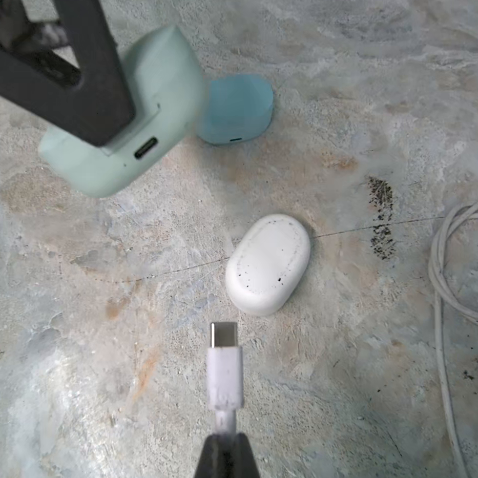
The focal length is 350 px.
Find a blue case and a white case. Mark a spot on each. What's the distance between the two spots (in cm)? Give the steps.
Blue case: at (235, 109), depth ≈ 23.6 cm
White case: at (268, 263), depth ≈ 19.3 cm
Gap in the image plane ≈ 9.9 cm
Depth gap = 23.6 - 19.3 = 4.3 cm
Distance = √(gap in the image plane² + depth gap²) = √(9.9² + 4.3²) = 10.8 cm
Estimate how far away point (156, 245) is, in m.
0.233
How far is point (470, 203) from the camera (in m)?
0.227
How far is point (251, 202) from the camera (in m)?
0.240
